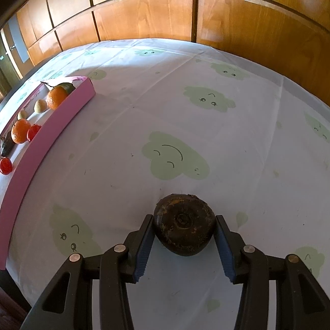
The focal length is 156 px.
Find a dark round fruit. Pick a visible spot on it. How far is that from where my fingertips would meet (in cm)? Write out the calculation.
Where the fingertips would meet: at (185, 220), depth: about 12.9 cm
Dark round fruit: at (184, 226), depth: about 10.1 cm
Forward = object depth - fingertip depth = 10.1 - 12.9 = -2.8 cm
Right of the fingertips: about -0.1 cm
Down from the fingertips: about -0.4 cm
Distance = sqrt(forward^2 + right^2 + down^2) = sqrt((-2.8)^2 + (-0.1)^2 + (-0.4)^2) = 2.8 cm
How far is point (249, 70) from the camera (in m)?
0.22
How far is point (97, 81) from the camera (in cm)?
19.6
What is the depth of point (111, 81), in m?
0.19
